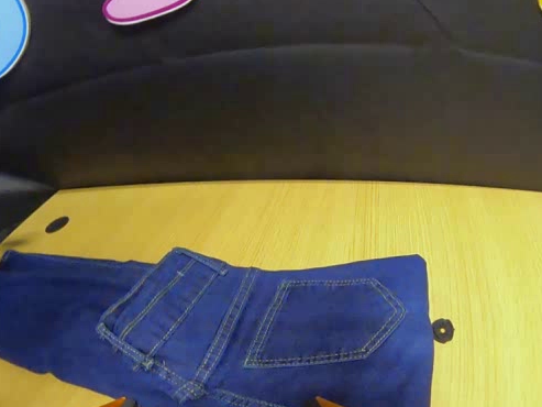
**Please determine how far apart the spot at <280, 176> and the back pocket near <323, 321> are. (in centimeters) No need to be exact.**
31

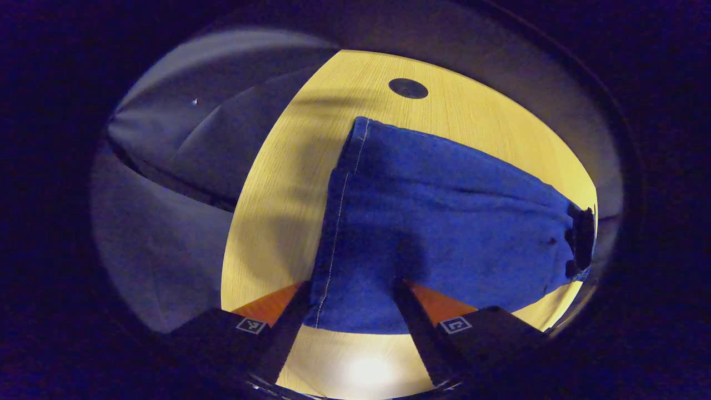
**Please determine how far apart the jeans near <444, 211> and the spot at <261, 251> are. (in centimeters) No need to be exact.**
18

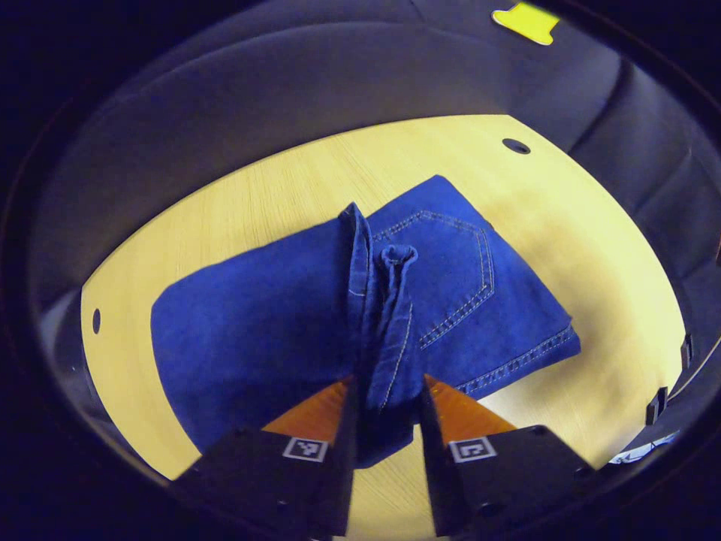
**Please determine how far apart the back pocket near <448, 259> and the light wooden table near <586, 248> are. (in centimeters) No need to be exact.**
21

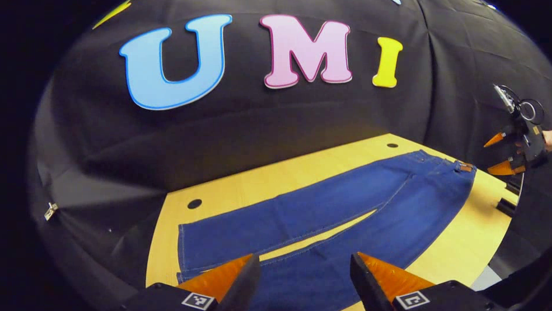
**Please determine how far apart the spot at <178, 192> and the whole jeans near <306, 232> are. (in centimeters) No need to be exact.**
50

